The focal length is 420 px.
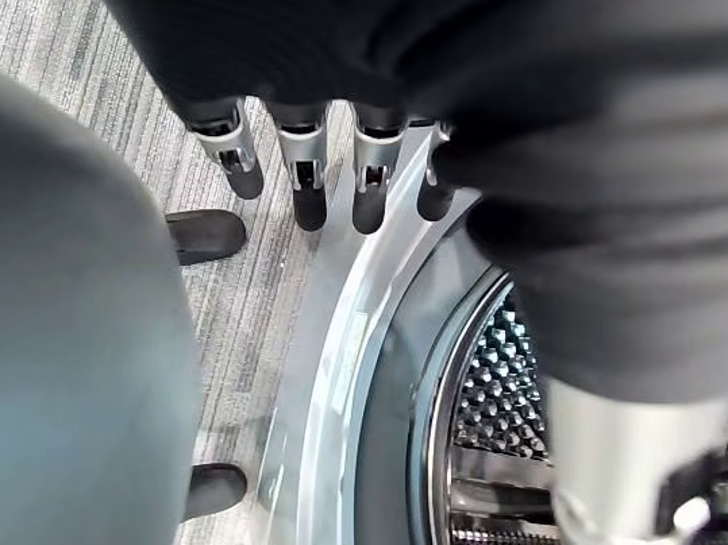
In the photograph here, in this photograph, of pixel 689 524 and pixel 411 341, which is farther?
pixel 411 341

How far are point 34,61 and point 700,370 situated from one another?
27.75 inches

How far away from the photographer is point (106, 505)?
0.368 feet

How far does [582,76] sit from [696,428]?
3.18 inches

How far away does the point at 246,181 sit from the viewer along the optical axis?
0.569ft

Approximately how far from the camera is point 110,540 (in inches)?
4.51

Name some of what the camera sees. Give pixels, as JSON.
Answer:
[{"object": "drum", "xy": [505, 413]}]

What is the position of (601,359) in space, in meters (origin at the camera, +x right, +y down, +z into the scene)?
(0.047, 0.017, 0.084)

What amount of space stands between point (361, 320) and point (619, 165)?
0.998 ft

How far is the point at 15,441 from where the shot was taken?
0.087 metres

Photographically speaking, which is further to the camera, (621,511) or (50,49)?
(50,49)

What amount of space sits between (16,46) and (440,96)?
26.73 inches

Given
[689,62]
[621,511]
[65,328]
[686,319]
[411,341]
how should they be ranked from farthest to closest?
[411,341], [621,511], [65,328], [686,319], [689,62]

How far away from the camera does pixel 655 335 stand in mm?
75

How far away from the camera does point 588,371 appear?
8.7 cm

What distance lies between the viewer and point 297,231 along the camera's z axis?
0.618m

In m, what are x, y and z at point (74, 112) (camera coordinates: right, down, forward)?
(-0.368, -0.203, 0.536)

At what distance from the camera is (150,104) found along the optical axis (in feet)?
1.835
